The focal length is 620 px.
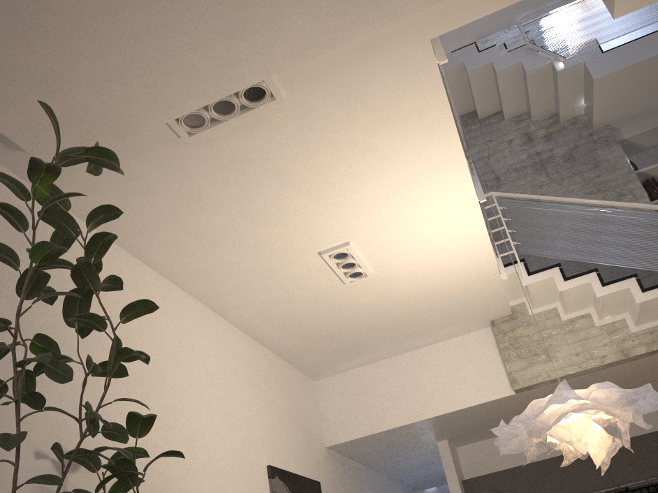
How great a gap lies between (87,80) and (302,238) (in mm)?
2126

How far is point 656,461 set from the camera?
7.16 metres

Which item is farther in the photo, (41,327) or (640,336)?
(640,336)

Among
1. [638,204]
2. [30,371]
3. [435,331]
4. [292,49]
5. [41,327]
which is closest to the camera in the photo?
[30,371]

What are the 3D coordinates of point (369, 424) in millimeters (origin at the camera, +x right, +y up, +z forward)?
(463, -2056, 7031)

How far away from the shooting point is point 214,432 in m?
4.81

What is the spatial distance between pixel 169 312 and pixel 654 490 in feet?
20.5

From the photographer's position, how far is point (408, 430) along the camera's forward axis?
712 cm

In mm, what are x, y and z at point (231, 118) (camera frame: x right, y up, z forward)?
(-556, 729, 3572)

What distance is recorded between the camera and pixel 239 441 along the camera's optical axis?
5.15m

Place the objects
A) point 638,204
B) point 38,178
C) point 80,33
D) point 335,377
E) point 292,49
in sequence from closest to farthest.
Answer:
point 38,178, point 80,33, point 292,49, point 638,204, point 335,377

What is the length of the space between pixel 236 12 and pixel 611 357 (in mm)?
5210

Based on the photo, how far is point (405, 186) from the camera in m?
4.48

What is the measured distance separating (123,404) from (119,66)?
2057mm

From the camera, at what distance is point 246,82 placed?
325cm

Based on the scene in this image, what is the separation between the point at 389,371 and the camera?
7239mm

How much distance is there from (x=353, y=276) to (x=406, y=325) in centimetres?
144

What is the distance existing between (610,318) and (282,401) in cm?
353

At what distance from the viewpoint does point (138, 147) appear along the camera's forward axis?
3.68 m

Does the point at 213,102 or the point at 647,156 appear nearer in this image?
the point at 213,102

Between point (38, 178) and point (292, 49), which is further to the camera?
point (292, 49)

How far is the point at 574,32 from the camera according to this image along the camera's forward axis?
705cm

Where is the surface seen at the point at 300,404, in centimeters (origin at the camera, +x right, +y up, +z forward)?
(-32, -176, 682)
